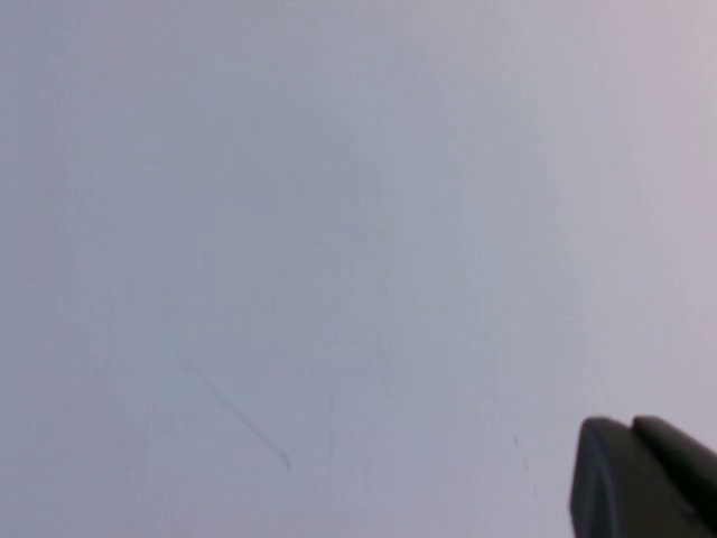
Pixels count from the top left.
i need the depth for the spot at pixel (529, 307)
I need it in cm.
Depth: 34.2 centimetres.
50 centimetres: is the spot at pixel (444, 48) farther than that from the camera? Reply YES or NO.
NO
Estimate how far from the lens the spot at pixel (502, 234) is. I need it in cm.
About 34.3 centimetres from the camera.
